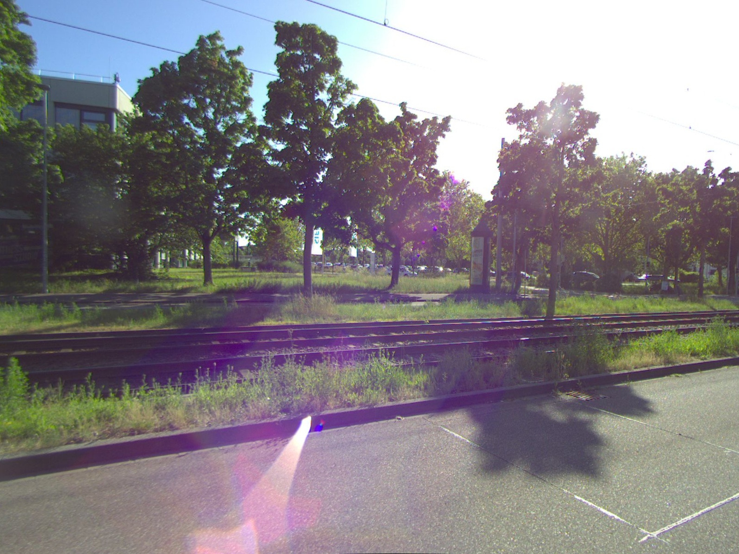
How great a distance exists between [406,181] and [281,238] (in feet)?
116

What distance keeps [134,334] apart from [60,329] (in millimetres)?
1806

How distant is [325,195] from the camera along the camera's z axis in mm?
13193

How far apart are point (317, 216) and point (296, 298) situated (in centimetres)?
257

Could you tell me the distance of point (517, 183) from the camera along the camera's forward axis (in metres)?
18.9

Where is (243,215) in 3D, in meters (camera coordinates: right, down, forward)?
(-6.74, -3.18, 25.08)

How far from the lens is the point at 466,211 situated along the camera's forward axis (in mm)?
61878

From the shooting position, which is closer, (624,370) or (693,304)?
(624,370)

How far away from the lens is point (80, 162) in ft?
83.8

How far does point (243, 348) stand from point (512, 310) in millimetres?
10916

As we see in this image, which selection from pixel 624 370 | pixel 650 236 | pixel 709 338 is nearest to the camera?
pixel 624 370

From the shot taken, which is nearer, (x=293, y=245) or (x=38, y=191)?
(x=38, y=191)

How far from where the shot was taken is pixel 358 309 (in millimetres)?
14685

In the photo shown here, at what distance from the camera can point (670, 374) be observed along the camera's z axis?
6.90 meters

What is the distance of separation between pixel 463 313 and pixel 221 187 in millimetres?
14421

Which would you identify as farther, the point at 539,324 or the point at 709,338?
the point at 539,324

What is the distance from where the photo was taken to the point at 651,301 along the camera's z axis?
2162 centimetres

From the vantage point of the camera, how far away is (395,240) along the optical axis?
3167 cm

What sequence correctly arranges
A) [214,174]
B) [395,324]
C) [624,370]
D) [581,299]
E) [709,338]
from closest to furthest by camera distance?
[624,370] < [709,338] < [395,324] < [581,299] < [214,174]

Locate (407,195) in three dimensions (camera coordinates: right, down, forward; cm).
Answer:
(254, -513, 2983)

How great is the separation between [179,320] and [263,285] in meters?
14.1

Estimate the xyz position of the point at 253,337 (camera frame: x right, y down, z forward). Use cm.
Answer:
(-272, 137, 1096)

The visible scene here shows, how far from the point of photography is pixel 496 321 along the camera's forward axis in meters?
14.7
